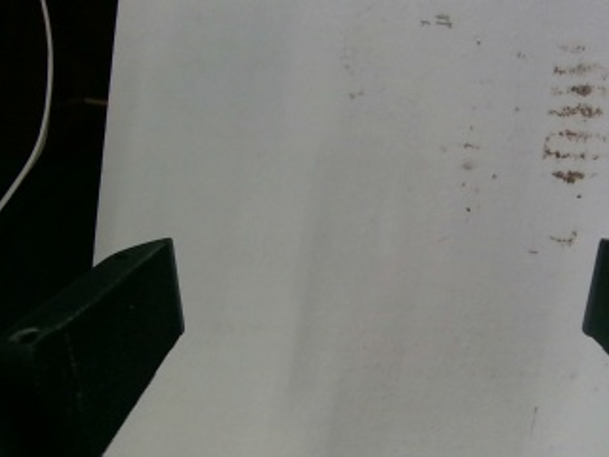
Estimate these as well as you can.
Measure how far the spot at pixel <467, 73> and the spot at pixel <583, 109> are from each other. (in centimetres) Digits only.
6.4
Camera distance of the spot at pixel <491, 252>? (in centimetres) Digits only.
20.7
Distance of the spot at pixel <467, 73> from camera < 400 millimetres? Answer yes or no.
yes
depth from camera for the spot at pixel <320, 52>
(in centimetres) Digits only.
20.7
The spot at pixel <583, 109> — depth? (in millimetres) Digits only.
201
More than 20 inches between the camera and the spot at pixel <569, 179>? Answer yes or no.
no
